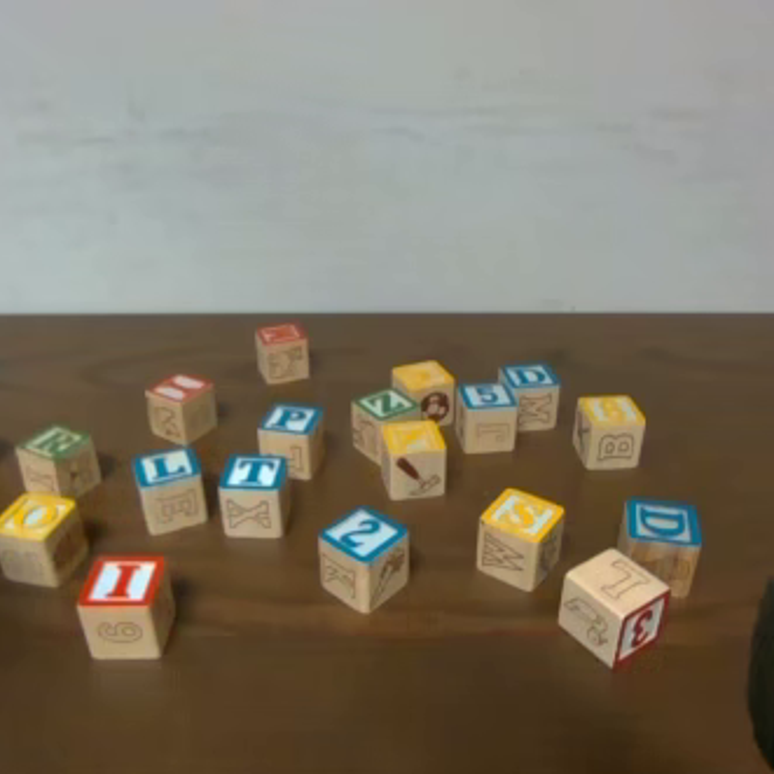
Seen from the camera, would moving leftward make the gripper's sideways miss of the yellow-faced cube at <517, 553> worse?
yes
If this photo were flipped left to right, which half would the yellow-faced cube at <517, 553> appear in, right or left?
left
